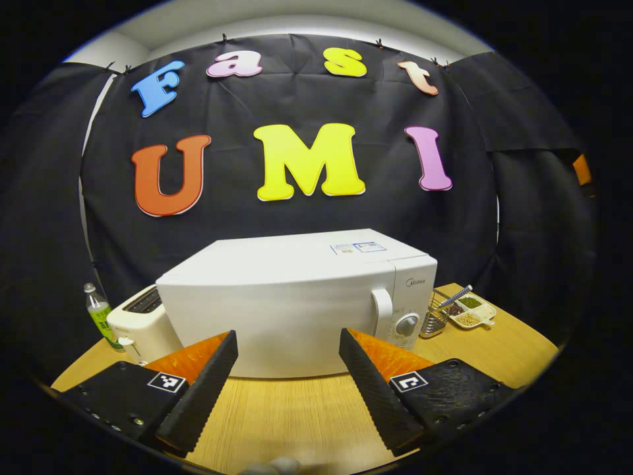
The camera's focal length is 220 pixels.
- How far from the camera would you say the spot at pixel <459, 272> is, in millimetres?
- 712 millimetres
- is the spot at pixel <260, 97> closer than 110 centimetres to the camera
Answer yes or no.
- yes
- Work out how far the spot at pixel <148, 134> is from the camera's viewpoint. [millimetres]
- 465 millimetres
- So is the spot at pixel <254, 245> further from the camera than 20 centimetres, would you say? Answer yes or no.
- yes
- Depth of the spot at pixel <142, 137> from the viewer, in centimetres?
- 45.9 centimetres
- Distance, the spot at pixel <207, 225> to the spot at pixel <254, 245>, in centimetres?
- 29.0 centimetres
